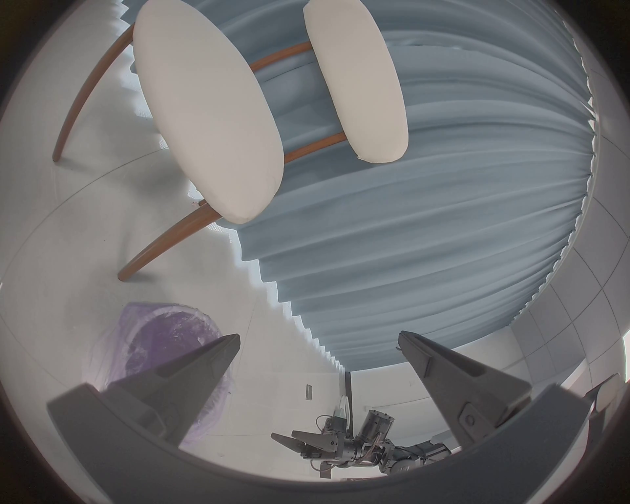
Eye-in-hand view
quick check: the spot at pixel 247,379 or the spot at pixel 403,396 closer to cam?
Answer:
The spot at pixel 247,379
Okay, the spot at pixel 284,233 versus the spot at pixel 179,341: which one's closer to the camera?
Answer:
The spot at pixel 179,341
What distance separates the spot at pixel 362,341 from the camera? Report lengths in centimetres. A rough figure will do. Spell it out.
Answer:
One hundred forty-nine centimetres
